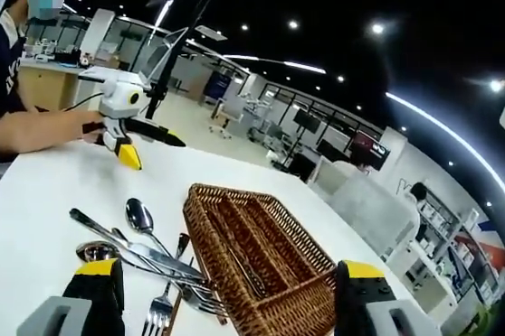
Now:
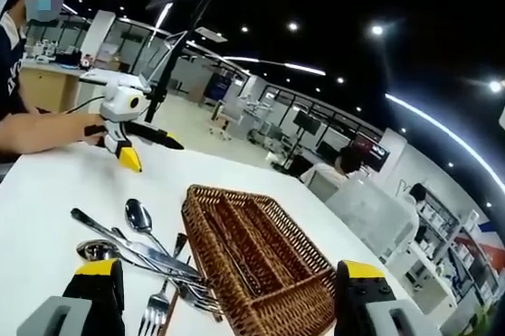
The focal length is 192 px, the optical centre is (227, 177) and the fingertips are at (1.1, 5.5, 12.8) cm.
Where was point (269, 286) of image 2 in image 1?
[274, 287]
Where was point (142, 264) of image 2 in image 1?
[144, 266]
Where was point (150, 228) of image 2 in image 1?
[152, 229]
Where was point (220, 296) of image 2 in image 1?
[224, 298]
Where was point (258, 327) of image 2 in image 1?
[264, 330]
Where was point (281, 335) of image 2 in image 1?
out of view
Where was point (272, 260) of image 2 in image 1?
[276, 260]
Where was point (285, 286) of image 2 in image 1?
[290, 287]
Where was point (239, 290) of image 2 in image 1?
[244, 292]
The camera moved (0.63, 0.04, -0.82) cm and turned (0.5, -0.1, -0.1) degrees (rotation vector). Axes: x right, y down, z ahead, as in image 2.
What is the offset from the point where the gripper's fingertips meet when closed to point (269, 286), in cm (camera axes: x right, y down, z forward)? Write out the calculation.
In image 1: (274, 287)
Lens distortion: too large to triangulate
Estimated depth ≈ 26.8 cm
Right of the camera ≈ 6.7 cm
Down from the camera ≈ 17.7 cm
From the fingertips = (right, down, depth) - fingertips = (6.7, 17.7, 26.8) - (1.1, 5.5, 12.8) = (5.6, 12.2, 14.0) cm
Between the fingers? no
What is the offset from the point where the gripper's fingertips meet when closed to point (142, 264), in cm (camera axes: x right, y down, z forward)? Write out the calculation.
In image 1: (144, 266)
Lens distortion: too large to triangulate
Estimated depth ≈ 23.3 cm
Right of the camera ≈ -12.1 cm
Down from the camera ≈ 12.5 cm
From the fingertips = (right, down, depth) - fingertips = (-12.1, 12.5, 23.3) - (1.1, 5.5, 12.8) = (-13.2, 7.0, 10.5) cm
Between the fingers? no
